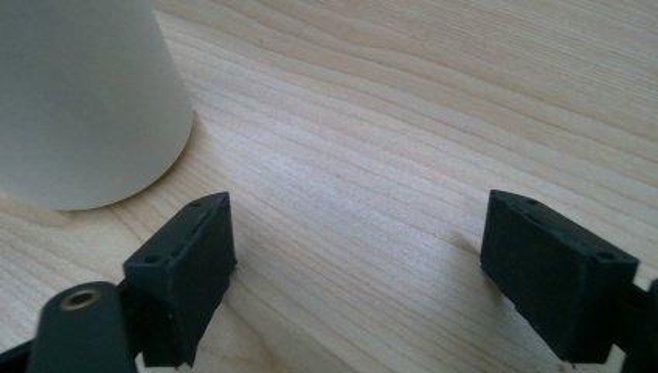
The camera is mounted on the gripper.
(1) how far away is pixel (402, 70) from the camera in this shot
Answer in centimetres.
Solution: 14.3
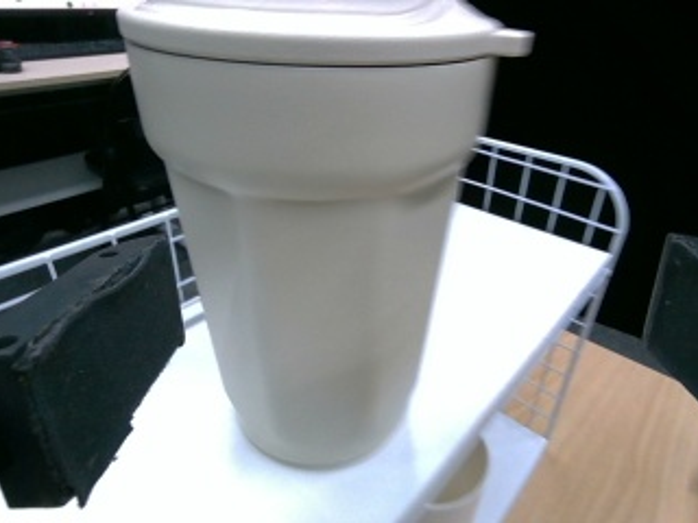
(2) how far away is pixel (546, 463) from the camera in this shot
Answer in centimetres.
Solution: 39.2
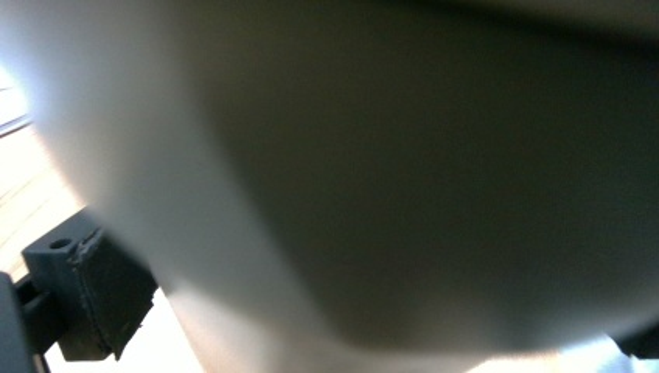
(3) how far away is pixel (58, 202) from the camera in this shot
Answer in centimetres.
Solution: 16.4
